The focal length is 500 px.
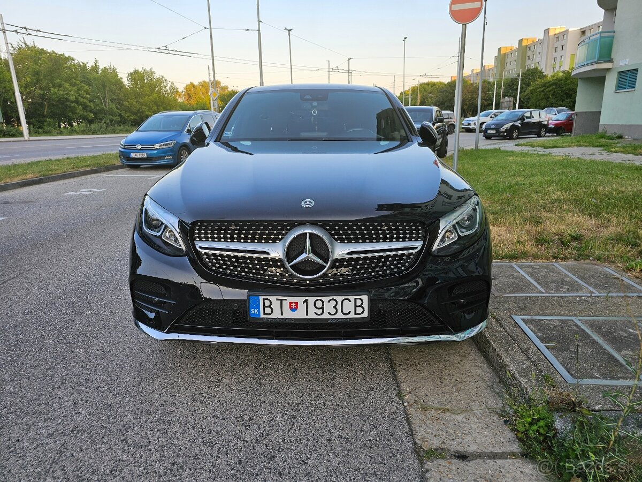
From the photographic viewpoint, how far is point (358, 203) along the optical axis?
229 centimetres

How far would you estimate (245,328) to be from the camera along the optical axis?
2270 mm

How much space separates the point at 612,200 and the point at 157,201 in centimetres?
584

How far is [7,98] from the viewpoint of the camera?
45.0m

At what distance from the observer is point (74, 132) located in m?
46.8

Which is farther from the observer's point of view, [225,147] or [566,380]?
[225,147]

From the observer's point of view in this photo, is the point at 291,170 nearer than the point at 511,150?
Yes

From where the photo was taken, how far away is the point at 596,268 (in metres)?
3.88

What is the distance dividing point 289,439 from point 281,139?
2120 mm

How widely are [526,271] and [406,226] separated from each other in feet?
6.51

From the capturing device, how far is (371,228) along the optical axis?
224 cm

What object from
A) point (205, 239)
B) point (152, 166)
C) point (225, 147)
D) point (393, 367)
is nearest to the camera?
point (205, 239)

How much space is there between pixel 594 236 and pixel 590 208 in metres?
1.38

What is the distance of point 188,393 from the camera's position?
2.43 m

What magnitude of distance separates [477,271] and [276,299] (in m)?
0.95

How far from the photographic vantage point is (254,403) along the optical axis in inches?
92.4

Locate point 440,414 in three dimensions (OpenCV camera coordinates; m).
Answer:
(0.54, 0.78, 2.24)

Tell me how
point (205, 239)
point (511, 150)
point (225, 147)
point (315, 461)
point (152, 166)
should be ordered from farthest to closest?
point (511, 150), point (152, 166), point (225, 147), point (205, 239), point (315, 461)

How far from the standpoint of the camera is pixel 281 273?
2.21 m

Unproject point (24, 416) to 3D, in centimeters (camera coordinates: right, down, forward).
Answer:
(-133, 79, 223)

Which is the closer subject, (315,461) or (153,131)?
(315,461)

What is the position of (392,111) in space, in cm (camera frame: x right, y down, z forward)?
(56, -102, 389)

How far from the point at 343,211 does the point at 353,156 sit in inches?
32.4
